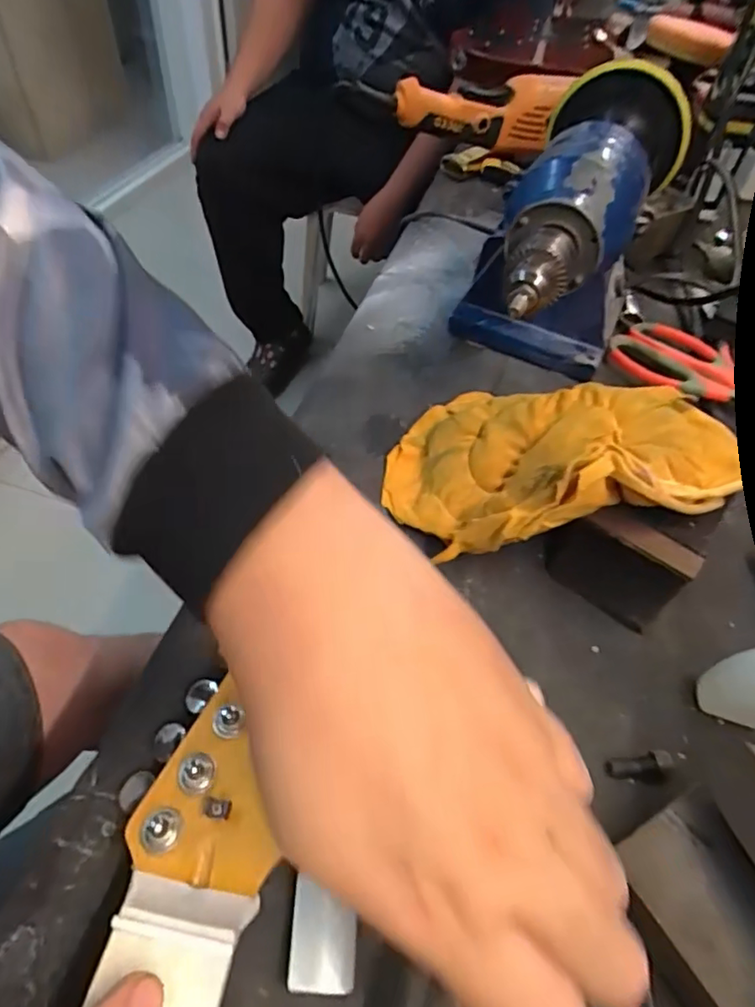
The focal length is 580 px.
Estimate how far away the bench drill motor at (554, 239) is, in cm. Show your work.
Opposite edges: (642, 61), (518, 360)
Physical span ≈ 26.1 cm
Span in the image = sqrt((642 - 518)^2 + (360 - 61)^2) = 324 px
Depth = focal length * physical span / span in the image = 580 * 26.1 / 324 = 46.7 cm
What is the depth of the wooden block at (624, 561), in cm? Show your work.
Opposite edges: (554, 530), (653, 622)
Physical span ≈ 7.5 cm
Span in the image = sqrt((653 - 554)^2 + (622 - 530)^2) = 135 px
Depth = focal length * physical span / span in the image = 580 * 7.5 / 135 = 32.2 cm
